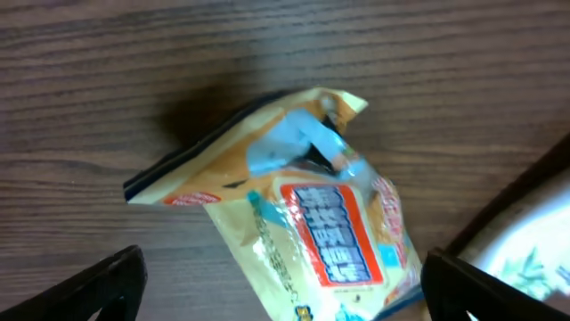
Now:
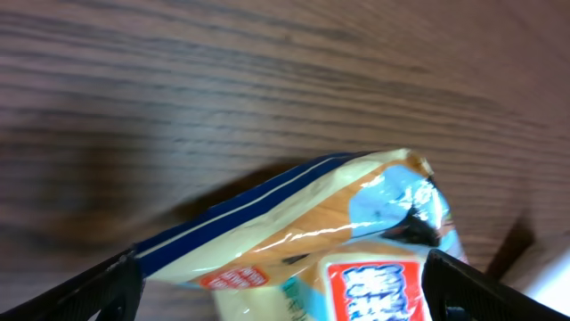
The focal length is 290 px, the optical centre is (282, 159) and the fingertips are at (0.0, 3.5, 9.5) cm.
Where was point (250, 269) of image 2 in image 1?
[200, 193]
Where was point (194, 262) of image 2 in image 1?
[150, 193]
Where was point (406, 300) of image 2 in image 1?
[347, 212]
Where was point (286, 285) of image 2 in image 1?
[252, 198]
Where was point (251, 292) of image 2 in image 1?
[225, 203]
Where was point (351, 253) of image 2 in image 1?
[291, 177]
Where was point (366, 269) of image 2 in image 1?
[310, 188]
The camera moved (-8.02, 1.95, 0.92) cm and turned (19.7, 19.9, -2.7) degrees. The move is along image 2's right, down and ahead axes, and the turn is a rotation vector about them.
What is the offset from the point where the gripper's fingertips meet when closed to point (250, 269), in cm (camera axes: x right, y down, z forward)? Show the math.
In image 1: (200, 193)
Lens distortion: small
With the camera's turn undone = (200, 193) rotated by (-19.7, -19.9, 2.7) degrees = (48, 315)
Parallax in x = 48 - 250 = -202 px
Pixels from centre = 48 - 282 = -234 px
Depth = (focal length * move right - pixels from centre * move ahead) / parallax = (290 * (-8.02) - (-234) * 0.92) / (-202) = (-2325.8 - (-215.28)) / (-202) = -2110.52 / (-202) = 10.4 cm
Right of the camera = (x - centre x) * depth / focal length = (250 - 282) * 10.4 / 290 = -1.1 cm
Down from the camera = (y - centre y) * depth / focal length = (269 - 159) * 10.4 / 290 = 3.9 cm
Offset = (right, down, depth) - fingertips = (-1.1, 3.9, 10.4) - (0.0, 3.5, 9.5) = (-1.1, 0.4, 0.9) cm
Is that point where the fingertips would close? maybe
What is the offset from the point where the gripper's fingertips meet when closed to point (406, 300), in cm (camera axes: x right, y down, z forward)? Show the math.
In image 1: (347, 212)
Lens distortion: small
With the camera's turn undone = (347, 212) rotated by (-19.7, -19.9, 2.7) degrees = (240, 327)
Parallax in x = 240 - 406 = -166 px
Pixels from centre = 240 - 282 = -42 px
Depth = (focal length * move right - pixels from centre * move ahead) / parallax = (290 * (-8.02) - (-42) * 0.92) / (-166) = (-2325.8 - (-38.64)) / (-166) = -2287.16 / (-166) = 13.8 cm
Right of the camera = (x - centre x) * depth / focal length = (406 - 282) * 13.8 / 290 = 5.9 cm
Down from the camera = (y - centre y) * depth / focal length = (300 - 159) * 13.8 / 290 = 6.7 cm
Offset = (right, down, depth) - fingertips = (5.9, 6.7, 13.8) - (0.0, 3.5, 9.5) = (5.9, 3.2, 4.3) cm
Is that point where the fingertips would close? no
